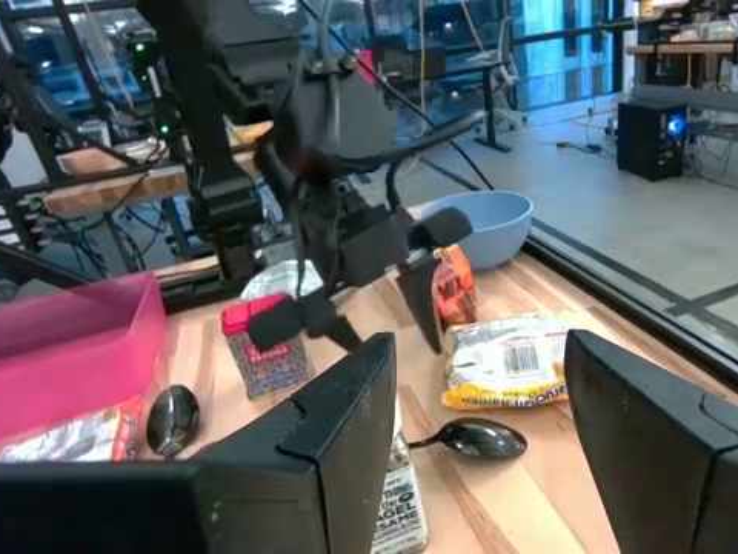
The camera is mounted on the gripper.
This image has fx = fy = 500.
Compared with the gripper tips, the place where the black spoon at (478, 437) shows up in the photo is lower.
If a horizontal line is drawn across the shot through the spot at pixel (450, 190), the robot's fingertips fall below it.
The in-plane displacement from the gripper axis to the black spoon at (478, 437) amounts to 1.5 centimetres right and 18.9 centimetres down.
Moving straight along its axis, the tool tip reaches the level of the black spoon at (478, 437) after 20.8 centimetres.
